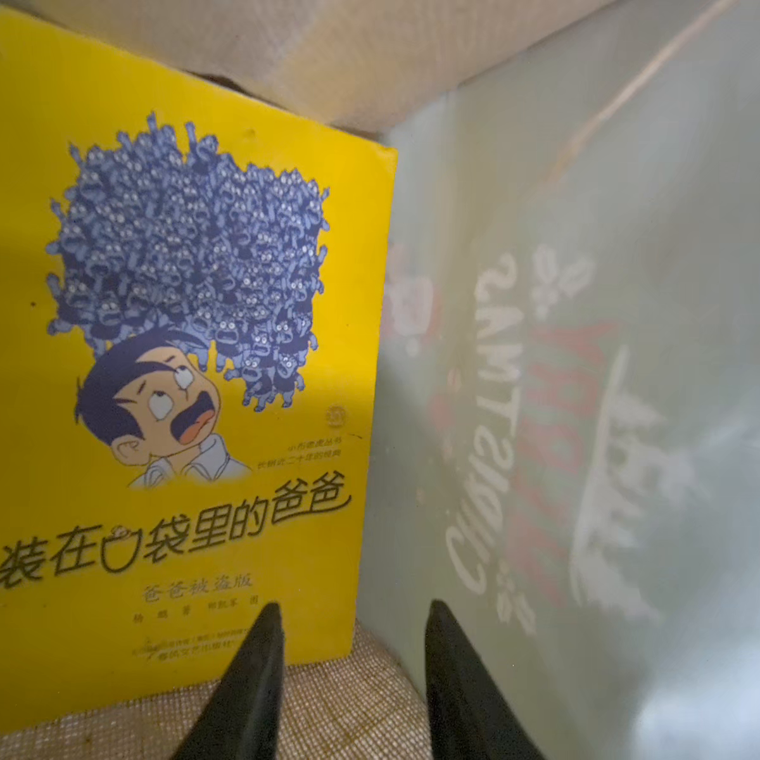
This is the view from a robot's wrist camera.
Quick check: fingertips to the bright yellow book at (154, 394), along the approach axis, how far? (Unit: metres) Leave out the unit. 0.070
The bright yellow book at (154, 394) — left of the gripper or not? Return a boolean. True
